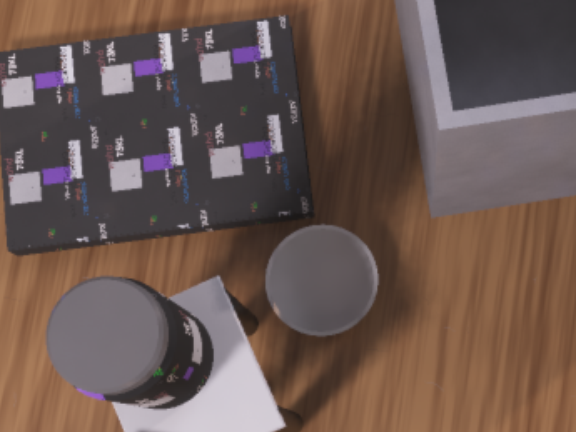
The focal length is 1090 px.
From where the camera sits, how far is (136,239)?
81.4cm

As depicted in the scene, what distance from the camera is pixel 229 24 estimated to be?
0.82m

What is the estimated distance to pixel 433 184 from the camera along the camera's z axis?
0.71 meters

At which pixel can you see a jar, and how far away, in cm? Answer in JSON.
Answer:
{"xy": [129, 344], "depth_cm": 52.6}

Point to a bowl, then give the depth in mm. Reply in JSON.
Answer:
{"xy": [321, 281], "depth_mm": 794}

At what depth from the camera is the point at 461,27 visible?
825mm

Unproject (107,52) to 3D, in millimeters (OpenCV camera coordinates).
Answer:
(-131, -120, 830)

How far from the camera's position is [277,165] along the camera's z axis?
31.41 inches

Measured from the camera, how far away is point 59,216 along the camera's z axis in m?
0.81

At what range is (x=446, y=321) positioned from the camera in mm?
781

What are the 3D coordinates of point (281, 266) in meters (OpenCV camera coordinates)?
(-0.004, 0.036, 0.787)

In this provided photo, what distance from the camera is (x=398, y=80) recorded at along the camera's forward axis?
0.82 m
